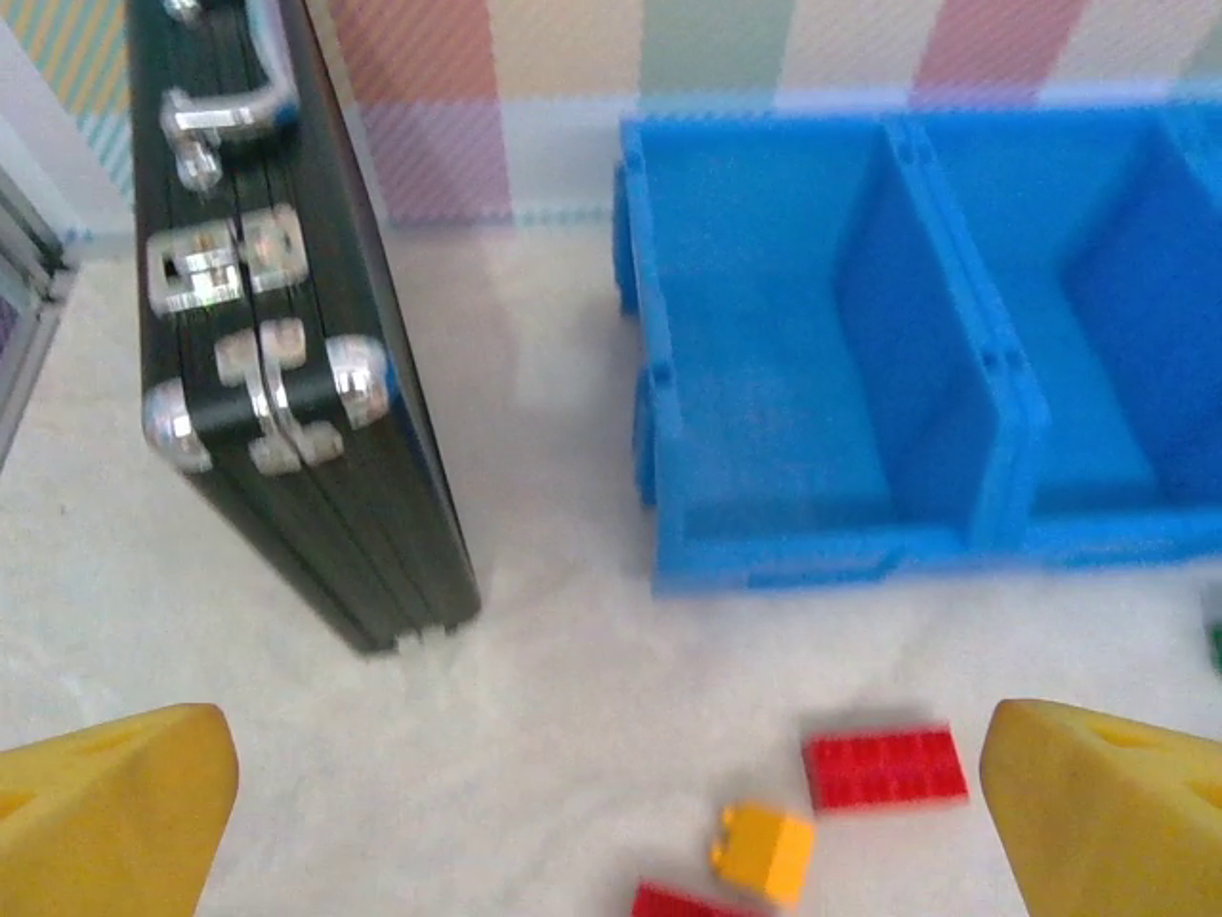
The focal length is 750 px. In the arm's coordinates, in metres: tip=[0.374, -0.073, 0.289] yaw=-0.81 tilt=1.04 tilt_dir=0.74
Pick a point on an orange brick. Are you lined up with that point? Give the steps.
Orange brick: at (764, 849)
Spot straight below the gripper: (585, 893)
Gap right in the image ≈ 0.072 m
Gap up in the image ≈ 0.013 m
Image right, in the arm's axes = (cos(yaw), sin(yaw)) = (cos(-0.81), sin(-0.81)) = (0.689, -0.724)
Image up, in the arm's axes = (-sin(yaw), cos(yaw)) = (0.724, 0.689)
Move = gap right × image right + gap up × image up = 0.072 × (0.689, -0.724) + 0.013 × (0.724, 0.689) = (0.059, -0.043) m
New position = tip + move = (0.374, -0.073) + (0.059, -0.043) = (0.433, -0.116) m
Length of the move = √(0.059² + (-0.043)²) = 0.073 m
Lined up (within 0.02 m)? 0.073 ≥ 0.02, so no
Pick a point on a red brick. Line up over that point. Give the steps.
Red brick: at (883, 765)
Spot straight below the gripper: (585, 893)
Gap right in the image ≈ 0.130 m
Gap up in the image ≈ 0.046 m
Image right, in the arm's axes = (cos(yaw), sin(yaw)) = (cos(-0.81), sin(-0.81)) = (0.689, -0.724)
Image up, in the arm's axes = (-sin(yaw), cos(yaw)) = (0.724, 0.689)
Move = gap right × image right + gap up × image up = 0.130 × (0.689, -0.724) + 0.046 × (0.724, 0.689) = (0.123, -0.062) m
New position = tip + move = (0.374, -0.073) + (0.123, -0.062) = (0.497, -0.135) m
Length of the move = √(0.123² + (-0.062)²) = 0.138 m
Already lined up (within 0.02 m)? 0.138 ≥ 0.02, so no
